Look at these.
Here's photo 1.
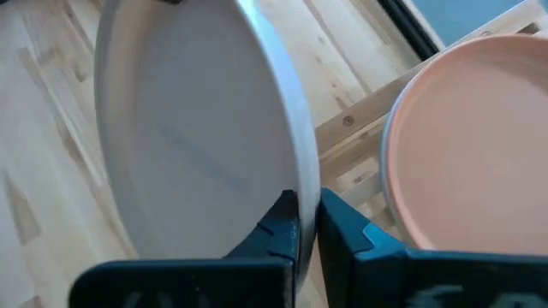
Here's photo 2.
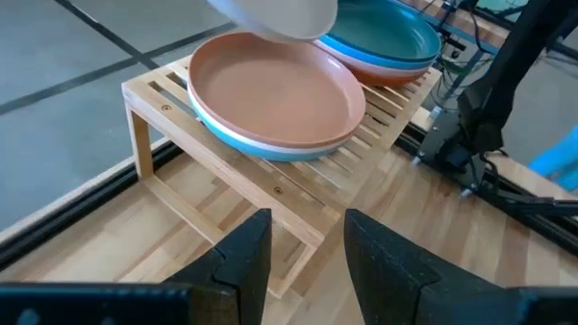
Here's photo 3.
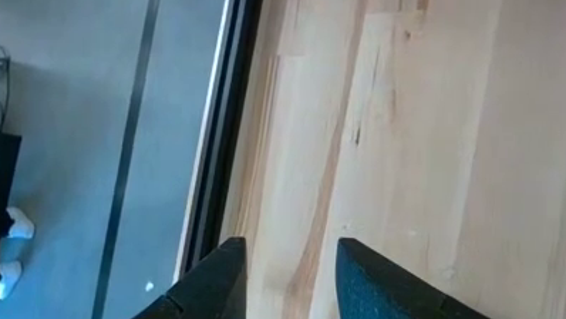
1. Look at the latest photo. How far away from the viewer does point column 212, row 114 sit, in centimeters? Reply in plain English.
38.3 cm from the camera.
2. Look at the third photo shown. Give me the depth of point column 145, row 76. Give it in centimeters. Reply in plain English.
I'd say 181.3 cm.
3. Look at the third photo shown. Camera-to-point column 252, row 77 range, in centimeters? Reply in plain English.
Roughly 38.3 cm.
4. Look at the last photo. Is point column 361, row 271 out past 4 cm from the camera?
yes
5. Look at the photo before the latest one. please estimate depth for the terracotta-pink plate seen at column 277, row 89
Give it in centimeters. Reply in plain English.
34.3 cm.
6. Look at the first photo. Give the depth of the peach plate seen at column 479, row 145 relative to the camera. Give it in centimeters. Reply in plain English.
Around 20.7 cm.
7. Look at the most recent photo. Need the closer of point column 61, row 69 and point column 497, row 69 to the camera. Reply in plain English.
I'd say point column 497, row 69.
